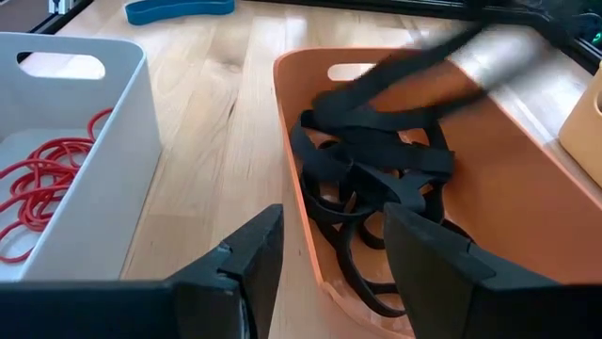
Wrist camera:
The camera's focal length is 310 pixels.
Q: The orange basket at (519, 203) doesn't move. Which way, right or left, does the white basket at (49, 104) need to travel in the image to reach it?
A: right
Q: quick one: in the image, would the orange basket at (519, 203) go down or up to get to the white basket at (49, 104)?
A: up
